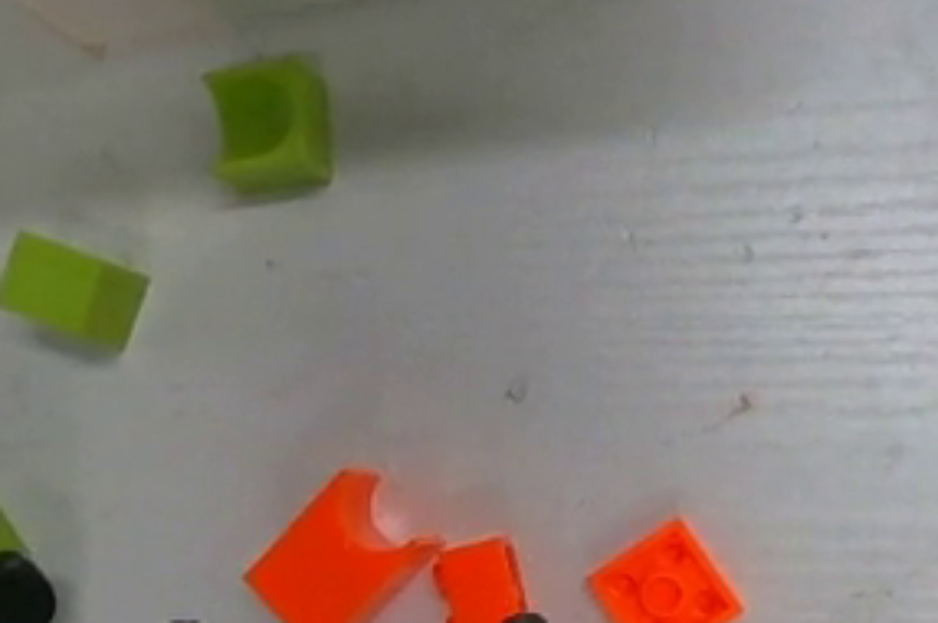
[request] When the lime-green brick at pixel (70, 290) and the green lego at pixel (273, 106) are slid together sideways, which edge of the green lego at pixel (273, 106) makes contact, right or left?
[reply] Left
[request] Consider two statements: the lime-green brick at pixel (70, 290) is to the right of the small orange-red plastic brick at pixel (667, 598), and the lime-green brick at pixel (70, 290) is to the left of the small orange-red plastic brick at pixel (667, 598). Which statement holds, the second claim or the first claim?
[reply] The second claim
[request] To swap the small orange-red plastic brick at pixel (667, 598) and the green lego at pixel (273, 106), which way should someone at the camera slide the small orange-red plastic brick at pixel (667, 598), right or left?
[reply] Left
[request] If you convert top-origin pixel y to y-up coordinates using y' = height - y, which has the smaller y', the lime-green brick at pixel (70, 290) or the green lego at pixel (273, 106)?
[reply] The lime-green brick
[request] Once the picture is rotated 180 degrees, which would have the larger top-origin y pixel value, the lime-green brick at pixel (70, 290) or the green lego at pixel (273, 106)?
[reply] The green lego
